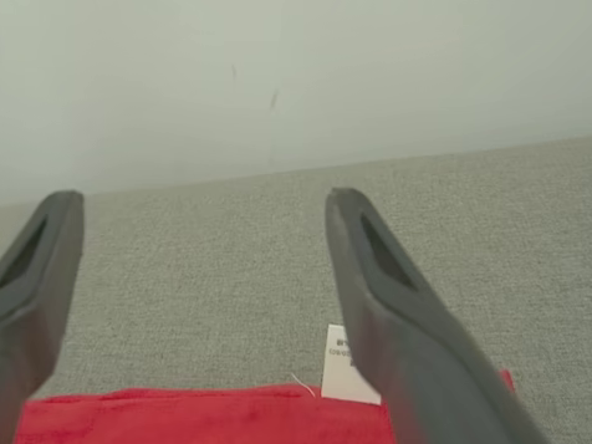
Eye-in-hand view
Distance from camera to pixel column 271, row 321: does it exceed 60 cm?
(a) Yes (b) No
b
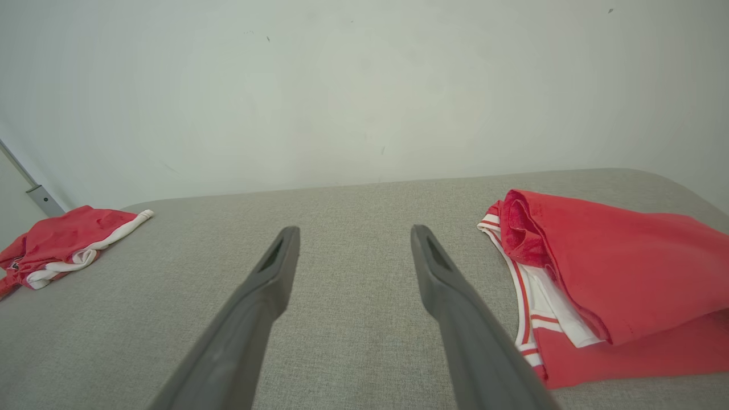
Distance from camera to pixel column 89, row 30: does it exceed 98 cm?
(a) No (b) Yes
a
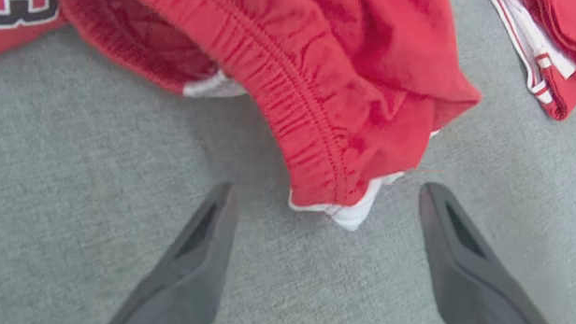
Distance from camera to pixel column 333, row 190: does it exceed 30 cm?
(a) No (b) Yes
a
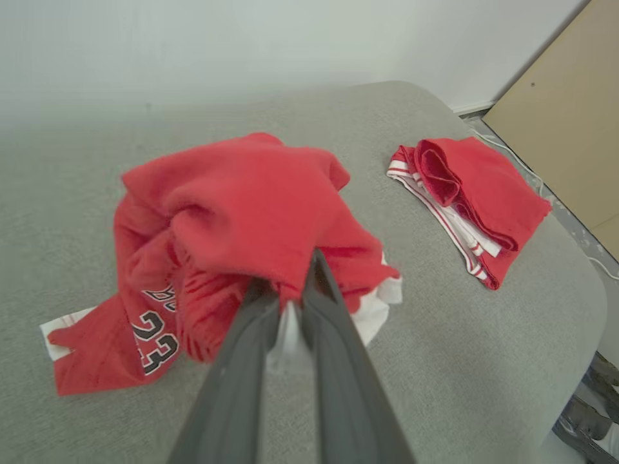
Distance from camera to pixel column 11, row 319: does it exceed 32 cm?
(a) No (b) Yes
a
